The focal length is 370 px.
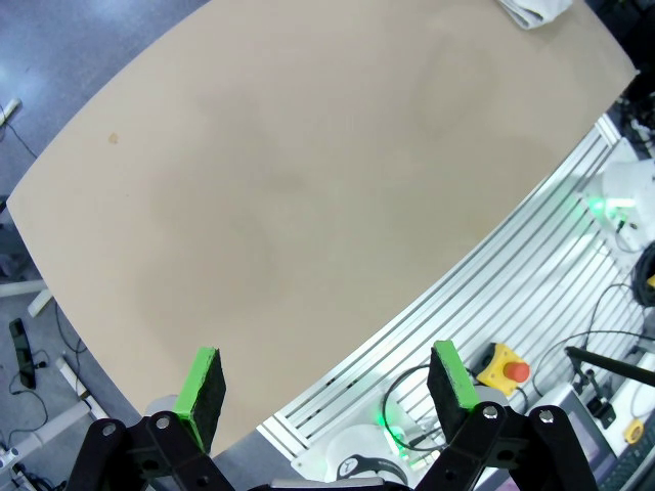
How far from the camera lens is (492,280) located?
671mm

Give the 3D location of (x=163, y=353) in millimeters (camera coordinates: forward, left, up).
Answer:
(518, 249, -154)

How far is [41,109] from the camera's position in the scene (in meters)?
1.362

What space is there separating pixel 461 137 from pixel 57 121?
1765mm

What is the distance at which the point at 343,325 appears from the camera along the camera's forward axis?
20.70 inches

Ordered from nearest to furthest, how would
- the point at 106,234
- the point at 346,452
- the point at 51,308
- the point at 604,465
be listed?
the point at 106,234 < the point at 346,452 < the point at 604,465 < the point at 51,308

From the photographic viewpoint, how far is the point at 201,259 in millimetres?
520

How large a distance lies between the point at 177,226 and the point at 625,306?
3.198ft

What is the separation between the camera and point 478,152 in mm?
530

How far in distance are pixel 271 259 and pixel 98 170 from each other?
12.73 inches

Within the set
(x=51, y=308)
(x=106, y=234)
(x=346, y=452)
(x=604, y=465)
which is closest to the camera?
(x=106, y=234)

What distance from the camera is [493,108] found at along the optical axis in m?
0.530

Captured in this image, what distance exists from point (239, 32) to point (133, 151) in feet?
0.841

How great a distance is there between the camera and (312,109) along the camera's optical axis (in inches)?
20.55

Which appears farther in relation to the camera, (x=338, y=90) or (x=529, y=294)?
(x=529, y=294)

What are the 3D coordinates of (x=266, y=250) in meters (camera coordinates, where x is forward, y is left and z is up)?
(0.522, 0.084, 0.004)

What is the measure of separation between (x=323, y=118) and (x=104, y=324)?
1.540 feet

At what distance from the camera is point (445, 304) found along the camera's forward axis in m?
0.668

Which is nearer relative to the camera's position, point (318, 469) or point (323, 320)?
point (323, 320)

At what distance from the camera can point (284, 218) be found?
52.2 cm

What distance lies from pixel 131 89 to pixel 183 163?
0.173 meters

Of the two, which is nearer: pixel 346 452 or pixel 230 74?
pixel 230 74

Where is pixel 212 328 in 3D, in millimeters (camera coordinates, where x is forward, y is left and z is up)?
(520, 166, -111)
